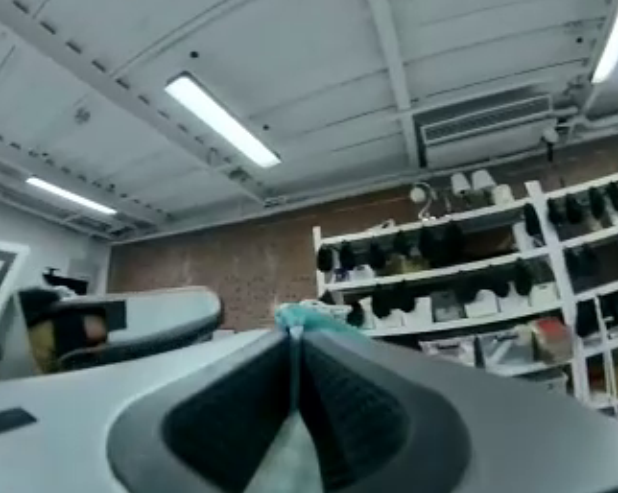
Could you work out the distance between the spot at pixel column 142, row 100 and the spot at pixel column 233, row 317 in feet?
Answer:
9.1 feet
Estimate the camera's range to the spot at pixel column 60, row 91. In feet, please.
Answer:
5.8 feet
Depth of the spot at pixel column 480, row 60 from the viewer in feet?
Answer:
6.1 feet
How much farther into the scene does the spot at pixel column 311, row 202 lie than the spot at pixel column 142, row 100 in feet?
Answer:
4.9 feet
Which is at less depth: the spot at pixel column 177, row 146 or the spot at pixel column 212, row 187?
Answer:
the spot at pixel column 177, row 146
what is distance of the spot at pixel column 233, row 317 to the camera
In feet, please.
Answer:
12.3 feet
